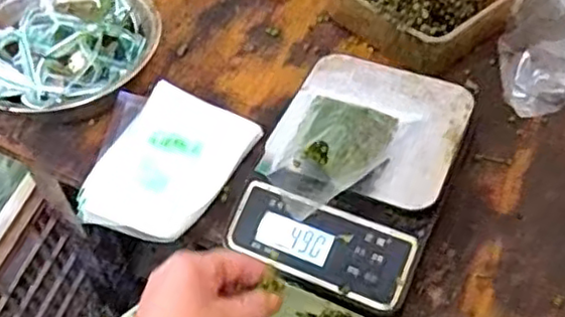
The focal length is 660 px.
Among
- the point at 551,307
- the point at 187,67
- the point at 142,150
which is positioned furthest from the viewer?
the point at 187,67

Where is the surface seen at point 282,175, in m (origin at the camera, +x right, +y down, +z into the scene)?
(0.000, 0.012, 0.472)

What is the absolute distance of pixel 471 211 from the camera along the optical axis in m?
0.552

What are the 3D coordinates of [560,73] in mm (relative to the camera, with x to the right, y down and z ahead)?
(230, -70, 554)

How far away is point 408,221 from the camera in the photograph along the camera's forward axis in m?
0.507

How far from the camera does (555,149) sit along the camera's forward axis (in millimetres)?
592

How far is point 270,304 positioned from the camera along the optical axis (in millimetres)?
422

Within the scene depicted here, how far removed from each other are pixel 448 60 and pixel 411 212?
0.205 metres

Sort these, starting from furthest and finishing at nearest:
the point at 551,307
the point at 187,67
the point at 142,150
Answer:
the point at 187,67, the point at 142,150, the point at 551,307

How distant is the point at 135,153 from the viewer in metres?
0.596

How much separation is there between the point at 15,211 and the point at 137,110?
231 mm

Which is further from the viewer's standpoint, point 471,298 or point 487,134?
point 487,134

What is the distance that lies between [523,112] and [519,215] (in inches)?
4.51

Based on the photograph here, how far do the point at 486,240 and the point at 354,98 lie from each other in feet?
0.526

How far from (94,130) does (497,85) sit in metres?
0.390

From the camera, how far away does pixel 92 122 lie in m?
0.642

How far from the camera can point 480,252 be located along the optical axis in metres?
0.530

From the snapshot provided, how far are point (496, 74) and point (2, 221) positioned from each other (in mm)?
545

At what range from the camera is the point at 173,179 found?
58.3cm

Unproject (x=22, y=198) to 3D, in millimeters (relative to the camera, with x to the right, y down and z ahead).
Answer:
(-296, 46, 748)

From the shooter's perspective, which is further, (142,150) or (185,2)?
(185,2)

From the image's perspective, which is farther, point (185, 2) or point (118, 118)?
point (185, 2)

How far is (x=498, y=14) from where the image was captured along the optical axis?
0.640 metres
